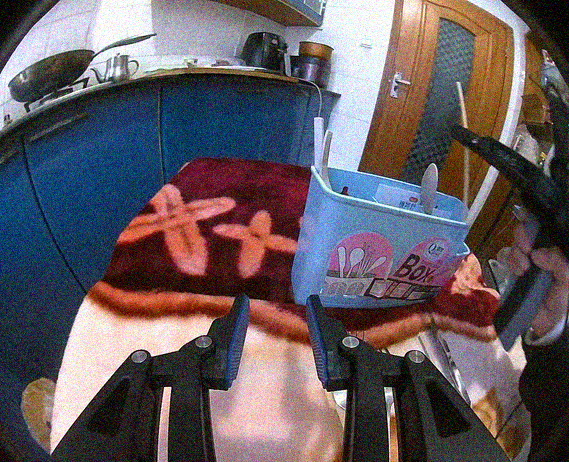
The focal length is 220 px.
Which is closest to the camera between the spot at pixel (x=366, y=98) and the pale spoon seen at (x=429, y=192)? The pale spoon seen at (x=429, y=192)
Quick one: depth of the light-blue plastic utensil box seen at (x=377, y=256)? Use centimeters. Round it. 15 cm
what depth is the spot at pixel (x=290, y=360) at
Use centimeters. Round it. 15 cm
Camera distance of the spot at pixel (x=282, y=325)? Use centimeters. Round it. 17 cm
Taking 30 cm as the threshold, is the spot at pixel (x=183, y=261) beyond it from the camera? Nope
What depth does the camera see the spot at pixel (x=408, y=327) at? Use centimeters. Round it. 18 cm
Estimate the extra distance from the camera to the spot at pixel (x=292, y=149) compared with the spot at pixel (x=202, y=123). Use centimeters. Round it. 55 cm
